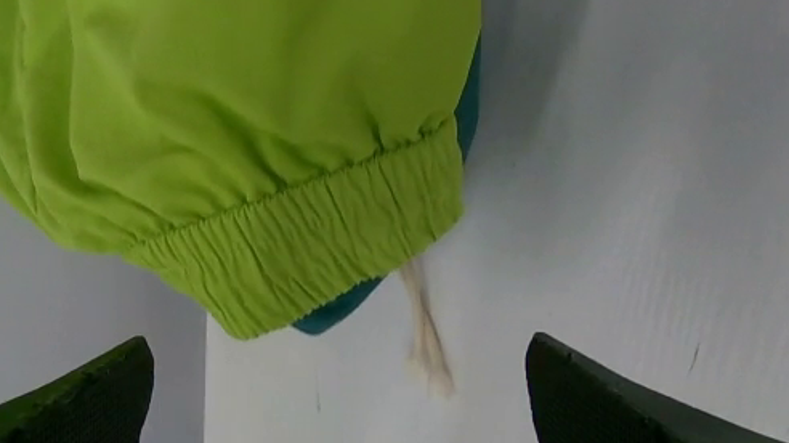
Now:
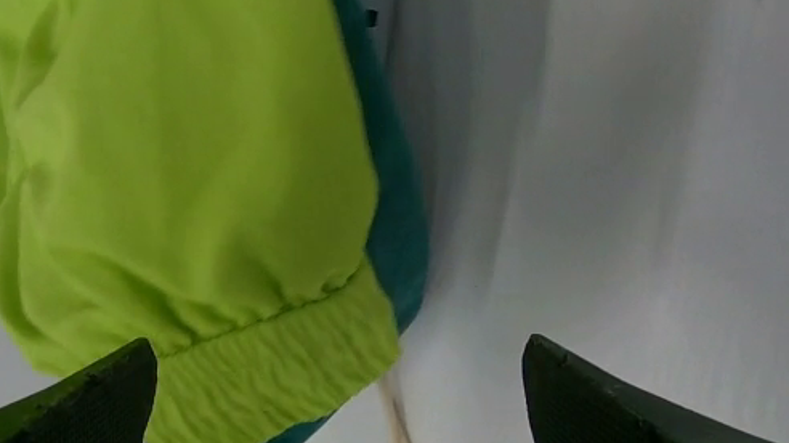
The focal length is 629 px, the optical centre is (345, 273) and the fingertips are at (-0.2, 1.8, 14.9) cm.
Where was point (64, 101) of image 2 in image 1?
out of view
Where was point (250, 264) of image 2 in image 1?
[355, 100]
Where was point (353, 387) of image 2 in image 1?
[423, 242]
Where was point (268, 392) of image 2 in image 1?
[346, 244]
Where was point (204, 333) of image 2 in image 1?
[292, 179]
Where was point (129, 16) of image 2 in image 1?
out of view
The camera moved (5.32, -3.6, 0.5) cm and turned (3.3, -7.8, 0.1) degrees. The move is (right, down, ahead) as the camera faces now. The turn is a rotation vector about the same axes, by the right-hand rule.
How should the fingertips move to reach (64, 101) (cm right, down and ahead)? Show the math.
Match in image 1: out of view, so can't triangulate
Estimated depth ≈ 17.1 cm
Right of the camera = (x - centre x) * depth / focal length = (64 - 345) * 17.1 / 629 = -7.6 cm
Down from the camera = (y - centre y) * depth / focal length = (101 - 273) * 17.1 / 629 = -4.7 cm
Offset = (right, down, depth) - fingertips = (-7.6, -4.7, 17.1) - (-0.2, 1.8, 14.9) = (-7.4, -6.5, 2.2) cm
Would the fingertips close on that exact spot? no
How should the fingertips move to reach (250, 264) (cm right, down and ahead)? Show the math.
Match in image 1: (355, 100)
Lens distortion: small
With the camera's turn undone = (355, 100) rotated by (-3.3, 7.8, -0.1) degrees = (440, 137)
Shift in x = 440 - 250 = 190 px
Pixels from centre = 440 - 345 = 95 px
Depth = (focal length * move right - pixels from centre * move ahead) / shift = (629 * 5.32 - 95 * 0.5) / 190 = (3346.28 - 47.5) / 190 = 3298.78 / 190 = 17.4 cm
Right of the camera = (x - centre x) * depth / focal length = (250 - 345) * 17.4 / 629 = -2.6 cm
Down from the camera = (y - centre y) * depth / focal length = (264 - 273) * 17.4 / 629 = -0.2 cm
Offset = (right, down, depth) - fingertips = (-2.6, -0.2, 17.4) - (-0.2, 1.8, 14.9) = (-2.4, -2.0, 2.5) cm
Would the fingertips close on that exact spot? no
